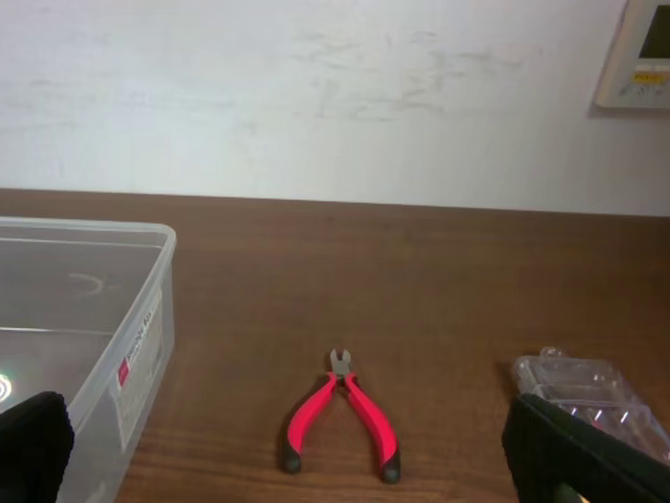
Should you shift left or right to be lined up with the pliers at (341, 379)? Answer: Right.
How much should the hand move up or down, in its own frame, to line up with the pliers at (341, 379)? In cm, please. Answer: Down by 15.1 cm.
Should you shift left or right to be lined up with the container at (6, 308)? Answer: Left.
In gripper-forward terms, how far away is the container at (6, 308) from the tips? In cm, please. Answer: 23.9 cm.
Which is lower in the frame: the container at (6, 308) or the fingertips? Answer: The fingertips.
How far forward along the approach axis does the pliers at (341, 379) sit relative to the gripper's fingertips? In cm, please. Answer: 18.9 cm.
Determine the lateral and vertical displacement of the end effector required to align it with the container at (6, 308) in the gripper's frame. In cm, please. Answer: Left by 22.9 cm; down by 12.3 cm.
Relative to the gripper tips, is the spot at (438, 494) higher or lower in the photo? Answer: Lower.
